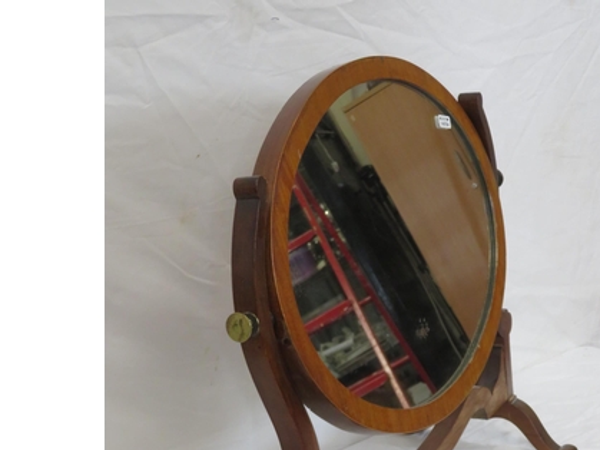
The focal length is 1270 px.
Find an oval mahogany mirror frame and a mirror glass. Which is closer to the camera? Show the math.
Oval mahogany mirror frame: at (279, 270), depth ≈ 116.7 cm
Mirror glass: at (391, 244), depth ≈ 132.5 cm
Comparison: 116.7 < 132.5
Closer: oval mahogany mirror frame
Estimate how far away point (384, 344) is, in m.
1.29
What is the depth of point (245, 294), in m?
1.17
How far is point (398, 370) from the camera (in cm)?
130.3
